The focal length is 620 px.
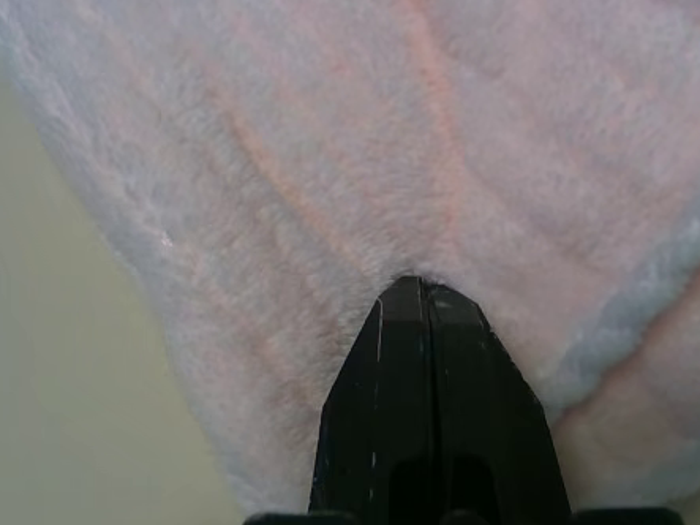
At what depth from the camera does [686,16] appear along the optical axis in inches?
5.40

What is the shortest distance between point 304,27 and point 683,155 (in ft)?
0.290

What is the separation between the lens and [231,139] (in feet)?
0.455

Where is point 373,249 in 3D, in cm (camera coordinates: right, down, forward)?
(0.5, -0.3, 13.0)

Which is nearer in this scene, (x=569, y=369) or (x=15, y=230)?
(x=569, y=369)

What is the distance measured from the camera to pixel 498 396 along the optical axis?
3.45 inches

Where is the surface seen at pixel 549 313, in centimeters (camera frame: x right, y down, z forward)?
(3.9, 1.0, 12.1)

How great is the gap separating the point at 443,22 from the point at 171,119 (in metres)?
0.066

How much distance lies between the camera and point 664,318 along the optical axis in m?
0.117

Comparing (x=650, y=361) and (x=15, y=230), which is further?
(x=15, y=230)

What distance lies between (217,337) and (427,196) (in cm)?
5.2

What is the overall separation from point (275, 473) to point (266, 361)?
21 mm

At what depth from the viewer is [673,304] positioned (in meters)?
0.118

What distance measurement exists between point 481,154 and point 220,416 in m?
0.076

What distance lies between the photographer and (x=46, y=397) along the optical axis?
0.456 ft

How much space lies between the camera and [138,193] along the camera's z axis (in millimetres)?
132

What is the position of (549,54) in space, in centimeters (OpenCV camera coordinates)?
(4.5, -4.7, 13.9)

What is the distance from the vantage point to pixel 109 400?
13.9 cm

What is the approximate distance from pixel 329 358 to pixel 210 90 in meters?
0.067

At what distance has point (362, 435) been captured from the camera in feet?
0.274
